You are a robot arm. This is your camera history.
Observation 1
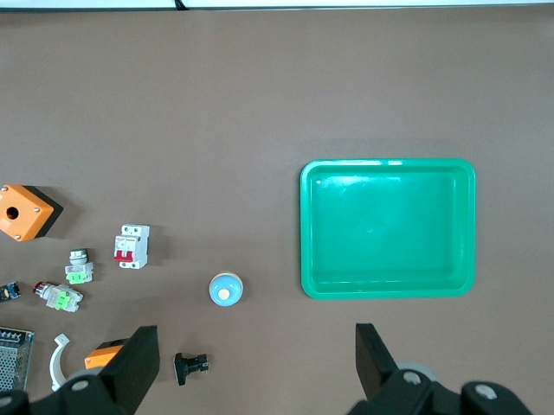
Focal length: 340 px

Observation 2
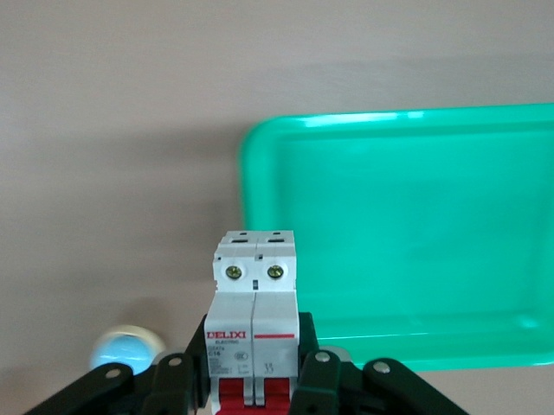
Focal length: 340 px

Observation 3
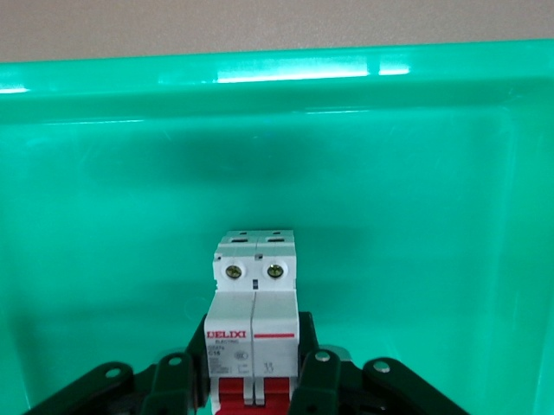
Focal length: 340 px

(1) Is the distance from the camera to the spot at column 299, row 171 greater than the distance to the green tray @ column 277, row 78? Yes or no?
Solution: yes
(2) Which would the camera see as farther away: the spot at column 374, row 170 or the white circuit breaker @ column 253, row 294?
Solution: spot at column 374, row 170
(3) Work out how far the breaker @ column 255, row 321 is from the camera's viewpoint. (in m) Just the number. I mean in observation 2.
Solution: 0.127
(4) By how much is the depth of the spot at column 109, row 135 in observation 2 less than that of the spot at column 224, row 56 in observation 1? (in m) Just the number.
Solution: 0.329
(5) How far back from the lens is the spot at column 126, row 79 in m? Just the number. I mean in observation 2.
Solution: 0.293
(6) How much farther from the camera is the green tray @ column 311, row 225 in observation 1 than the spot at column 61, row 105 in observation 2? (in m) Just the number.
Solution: 0.337
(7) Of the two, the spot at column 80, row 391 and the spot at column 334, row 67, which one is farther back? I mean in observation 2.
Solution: spot at column 334, row 67
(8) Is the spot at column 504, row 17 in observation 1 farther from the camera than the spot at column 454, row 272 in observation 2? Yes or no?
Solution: yes
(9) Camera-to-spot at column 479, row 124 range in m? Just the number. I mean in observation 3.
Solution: 0.168
